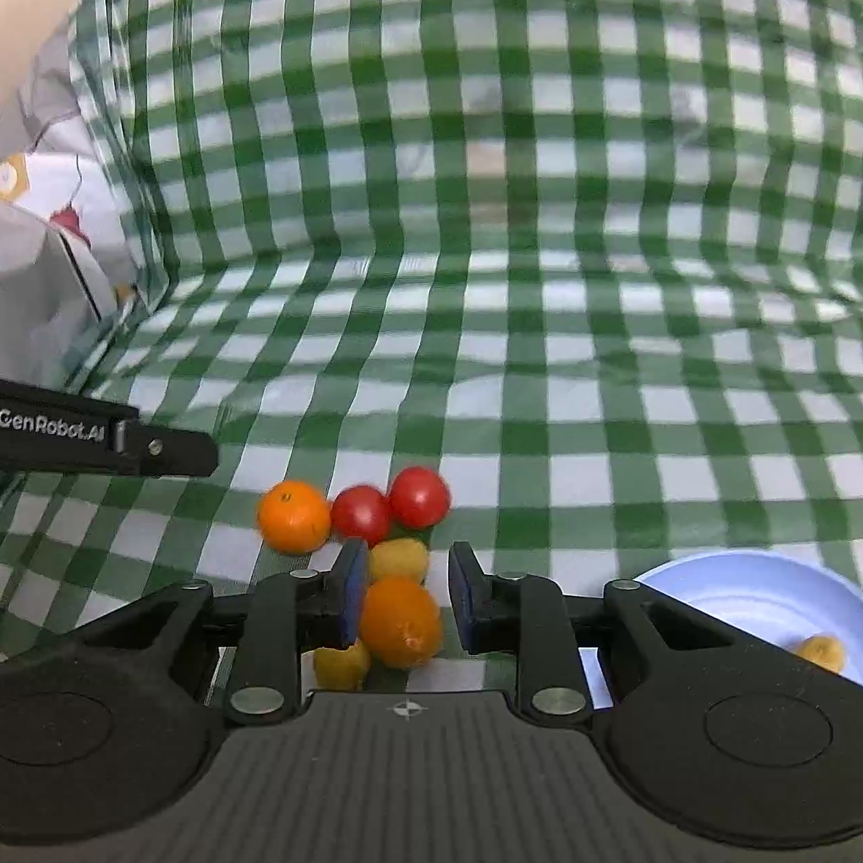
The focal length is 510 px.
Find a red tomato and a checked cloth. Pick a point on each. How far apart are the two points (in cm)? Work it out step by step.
Red tomato: pixel (419, 493), depth ≈ 25.6 cm
Checked cloth: pixel (612, 249), depth ≈ 42.1 cm
Offset in the image plane ≈ 26.8 cm
Depth offset = 42.1 - 25.6 = 16.5 cm
Straight-line distance = sqrt(offset in the image plane^2 + depth offset^2) = sqrt(26.8^2 + 16.5^2) = 31.5 cm
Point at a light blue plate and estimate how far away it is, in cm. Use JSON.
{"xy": [780, 599], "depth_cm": 18.5}
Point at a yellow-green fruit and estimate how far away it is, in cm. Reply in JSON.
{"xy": [339, 669], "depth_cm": 19.4}
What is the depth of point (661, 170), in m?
0.37
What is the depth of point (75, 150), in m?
0.40
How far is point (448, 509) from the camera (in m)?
0.26
